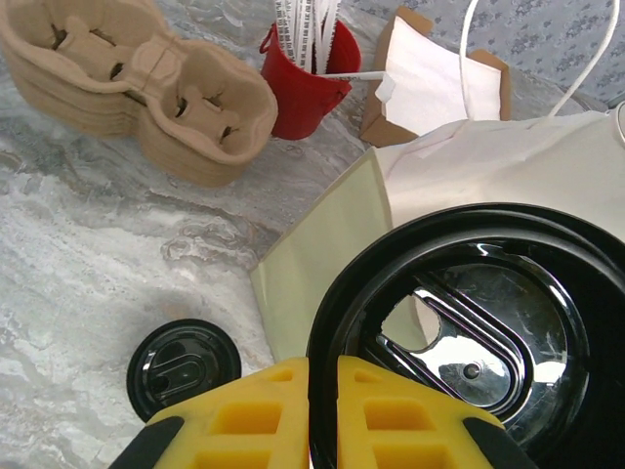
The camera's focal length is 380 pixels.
the cardboard cup carrier at 138,98 distance from lens	30.7 centimetres
camera range to the black plastic lid at 469,333	10.7 centimetres
pixel 415,116 depth	50.2 centimetres
more distant: pixel 98,390 or pixel 467,208	pixel 98,390
farther from lens, pixel 444,198 or pixel 251,100	pixel 251,100
pixel 112,309 distance from lens	35.7 centimetres
